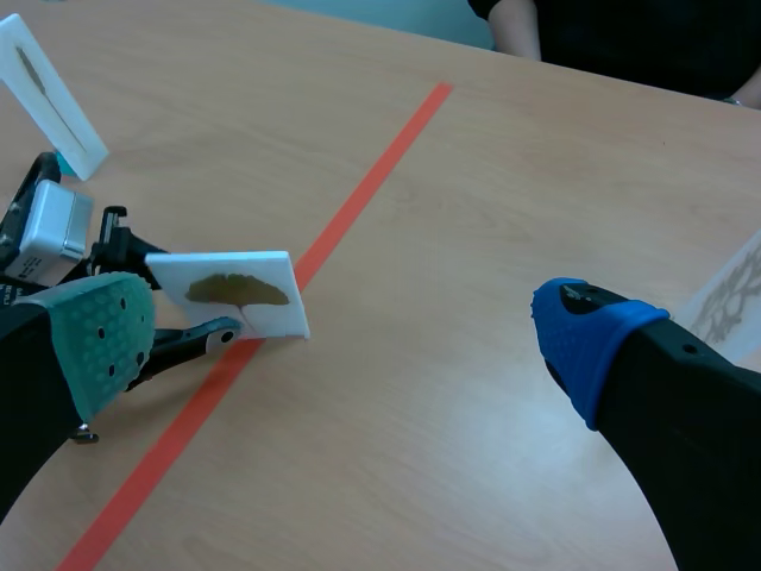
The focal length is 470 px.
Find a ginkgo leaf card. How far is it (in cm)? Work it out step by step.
Position in the image: (250, 288)
Edge pixels: (167, 296), (298, 294)
Apparent size = sqrt((298 - 167)**2 + (296 - 294)**2) = 131 px
True size ~ 8.8 cm
Distance = focal length * true size / apparent size = 470 * 8.8 / 131 = 31.6 cm
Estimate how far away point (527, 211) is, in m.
0.446
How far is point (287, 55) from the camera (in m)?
0.620
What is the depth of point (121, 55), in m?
0.630
